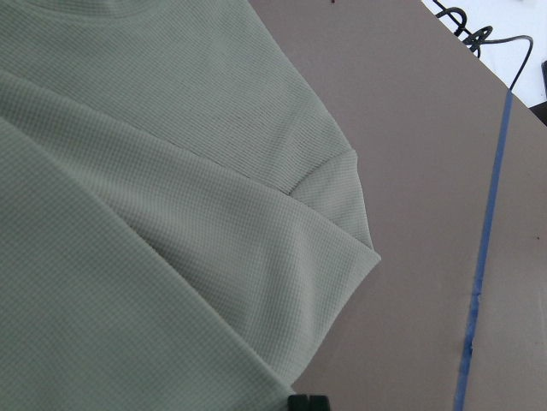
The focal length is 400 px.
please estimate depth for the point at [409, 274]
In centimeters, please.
29.1 centimeters

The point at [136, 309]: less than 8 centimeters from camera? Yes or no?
no

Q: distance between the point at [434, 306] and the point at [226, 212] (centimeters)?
18.0 centimeters

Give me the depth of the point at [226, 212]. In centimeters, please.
22.3 centimeters

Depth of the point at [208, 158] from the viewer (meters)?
0.227 meters

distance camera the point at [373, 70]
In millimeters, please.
314 millimeters

